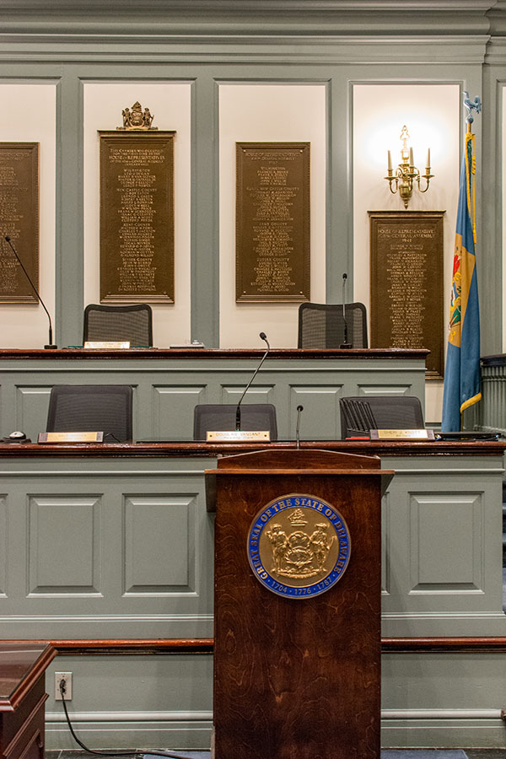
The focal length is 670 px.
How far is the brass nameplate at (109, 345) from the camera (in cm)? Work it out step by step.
Edges: (83, 345), (130, 345)
Actual size ≈ 29.2 cm
Apparent size = 130 − 83 = 47 px
Distance from the camera = focal length × actual size ÷ apparent size = 670 × 29.2 ÷ 47 = 416.3 cm
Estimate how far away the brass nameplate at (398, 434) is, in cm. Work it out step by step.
Edges: (370, 436), (434, 434)
Actual size ≈ 24.0 cm
Apparent size = √((434 − 370)² + (436 − 434)²) = 64 px
Distance from the camera = focal length × actual size ÷ apparent size = 670 × 24.0 ÷ 64 = 251.2 cm
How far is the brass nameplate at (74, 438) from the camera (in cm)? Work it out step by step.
Edges: (38, 437), (103, 437)
Actual size ≈ 23.6 cm
Apparent size = 103 − 38 = 65 px
Distance from the camera = focal length × actual size ÷ apparent size = 670 × 23.6 ÷ 65 = 243.3 cm
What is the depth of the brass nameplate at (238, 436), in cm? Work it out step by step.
Edges: (205, 435), (270, 435)
Actual size ≈ 23.6 cm
Apparent size = 270 − 205 = 65 px
Distance from the camera = focal length × actual size ÷ apparent size = 670 × 23.6 ÷ 65 = 243.3 cm
